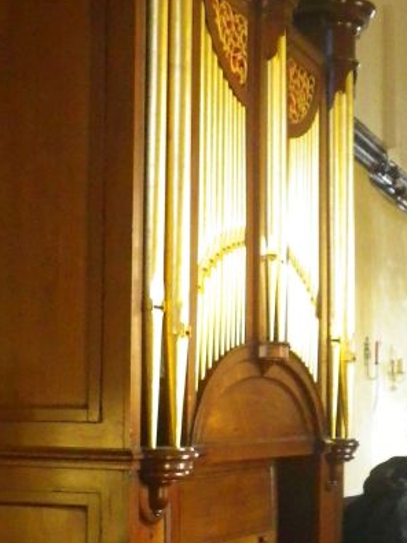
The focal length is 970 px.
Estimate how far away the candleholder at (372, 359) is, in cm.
782.0
